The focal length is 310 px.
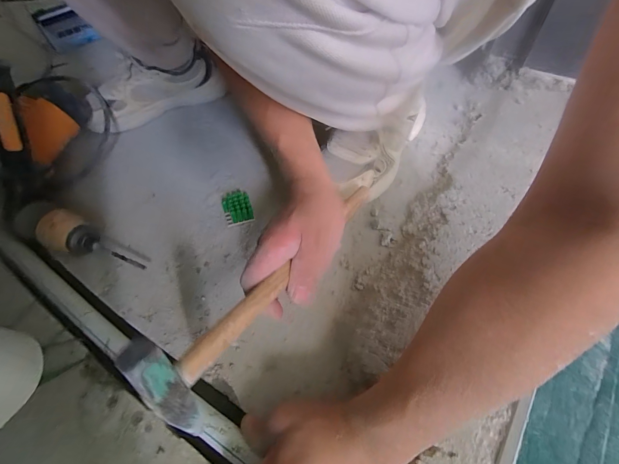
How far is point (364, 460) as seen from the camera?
9.21 inches

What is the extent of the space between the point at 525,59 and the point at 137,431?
765 mm

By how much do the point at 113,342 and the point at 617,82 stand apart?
1.521 feet

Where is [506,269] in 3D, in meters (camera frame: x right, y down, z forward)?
(0.125, 0.024, 0.196)

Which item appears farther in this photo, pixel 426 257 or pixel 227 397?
pixel 426 257

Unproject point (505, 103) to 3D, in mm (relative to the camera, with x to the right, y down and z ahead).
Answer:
(336, -220, 526)

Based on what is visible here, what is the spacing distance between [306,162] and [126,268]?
294 mm

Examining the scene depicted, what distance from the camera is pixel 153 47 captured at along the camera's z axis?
0.482 meters

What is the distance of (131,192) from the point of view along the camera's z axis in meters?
0.496

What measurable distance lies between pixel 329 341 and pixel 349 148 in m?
0.261

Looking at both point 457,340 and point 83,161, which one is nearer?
point 457,340

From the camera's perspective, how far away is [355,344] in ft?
1.076

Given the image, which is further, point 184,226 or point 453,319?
point 184,226

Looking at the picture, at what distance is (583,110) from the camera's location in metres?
0.159

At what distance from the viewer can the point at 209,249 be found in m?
0.428

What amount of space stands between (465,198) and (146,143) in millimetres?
550

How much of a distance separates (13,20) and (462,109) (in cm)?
155.0

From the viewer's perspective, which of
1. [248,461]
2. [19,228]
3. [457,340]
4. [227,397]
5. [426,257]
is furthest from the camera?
[19,228]

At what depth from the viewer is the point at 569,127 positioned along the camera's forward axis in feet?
0.567

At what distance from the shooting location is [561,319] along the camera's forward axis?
0.171 meters

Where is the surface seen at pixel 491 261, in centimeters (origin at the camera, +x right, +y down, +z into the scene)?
(12.4, 2.0, 20.9)

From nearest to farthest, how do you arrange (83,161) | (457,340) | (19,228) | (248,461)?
(457,340) < (248,461) < (19,228) < (83,161)

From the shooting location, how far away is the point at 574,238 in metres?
0.171
